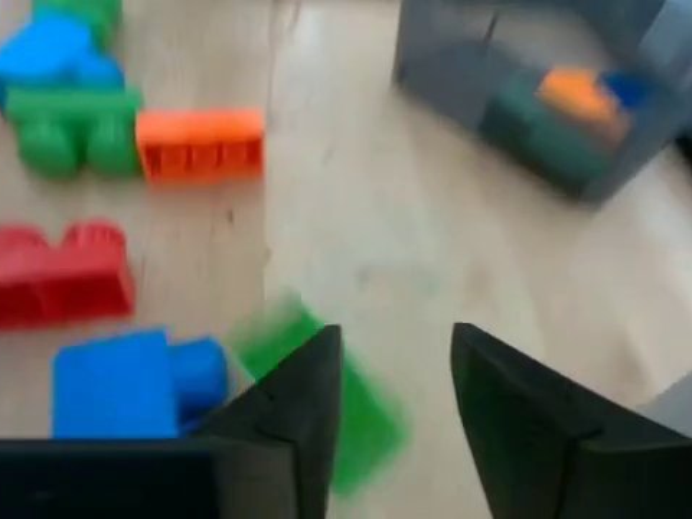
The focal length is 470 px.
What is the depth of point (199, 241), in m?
0.239
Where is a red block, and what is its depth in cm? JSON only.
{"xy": [19, 283], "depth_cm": 17.9}
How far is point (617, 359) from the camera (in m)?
0.235
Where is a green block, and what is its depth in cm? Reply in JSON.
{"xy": [74, 123], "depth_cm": 23.7}
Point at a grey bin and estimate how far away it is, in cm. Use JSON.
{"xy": [480, 48], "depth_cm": 27.4}
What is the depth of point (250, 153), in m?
0.258
